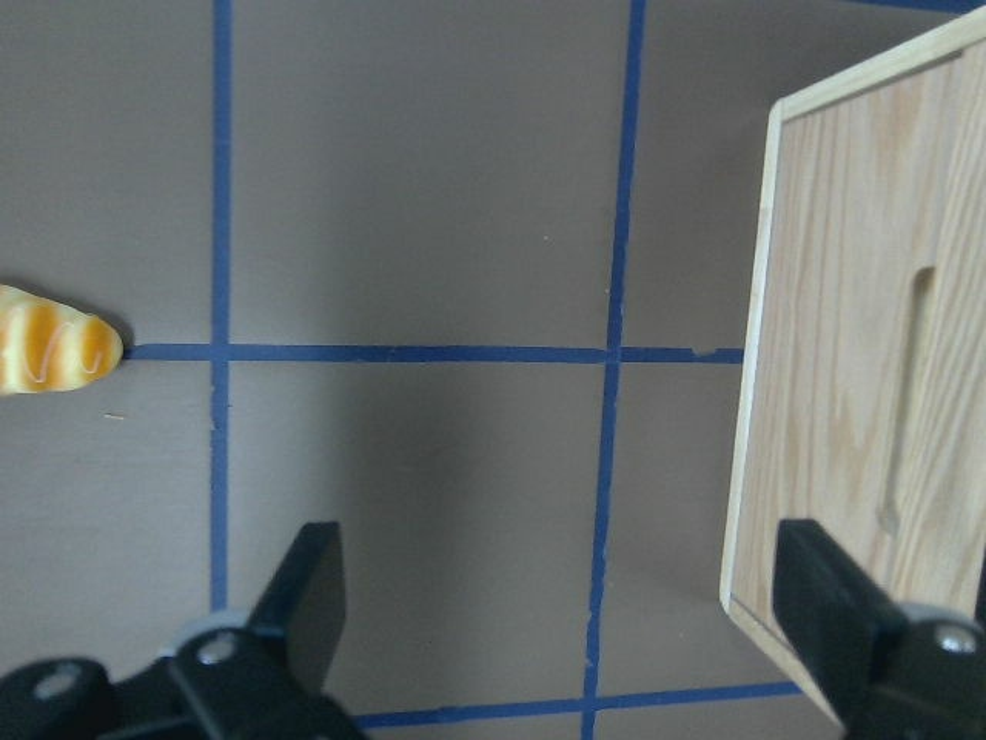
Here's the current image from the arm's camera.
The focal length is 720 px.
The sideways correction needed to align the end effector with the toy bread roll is 0.23 m to the left.
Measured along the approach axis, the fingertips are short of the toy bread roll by 0.19 m.
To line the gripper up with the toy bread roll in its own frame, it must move 0.01 m up.
